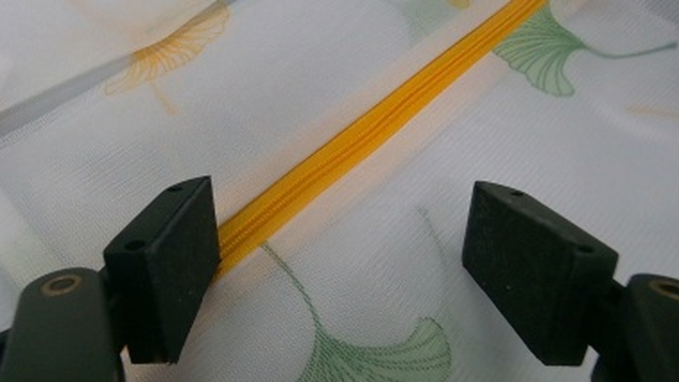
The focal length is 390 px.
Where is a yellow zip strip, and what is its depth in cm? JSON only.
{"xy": [294, 191], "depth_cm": 11.6}
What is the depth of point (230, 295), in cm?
10.3
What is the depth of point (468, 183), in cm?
11.8
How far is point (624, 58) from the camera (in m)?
0.138
